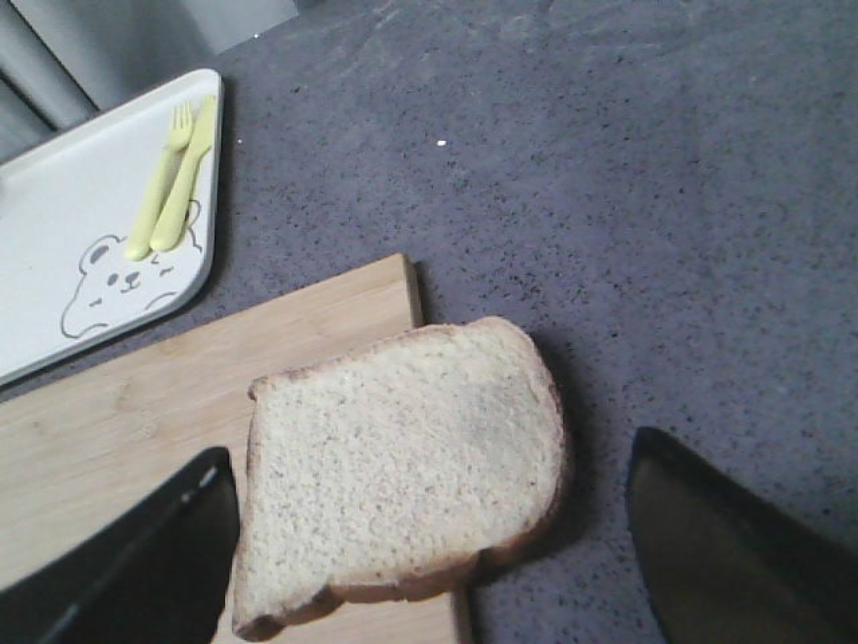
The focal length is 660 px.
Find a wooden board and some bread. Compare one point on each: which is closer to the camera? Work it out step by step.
Wooden board: at (90, 442), depth ≈ 35.7 cm
Bread: at (406, 459), depth ≈ 26.0 cm
Compare the depths: 26.0 < 35.7
Answer: bread
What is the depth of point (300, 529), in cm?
26.1
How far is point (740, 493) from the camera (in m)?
0.090
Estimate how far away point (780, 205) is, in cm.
29.7
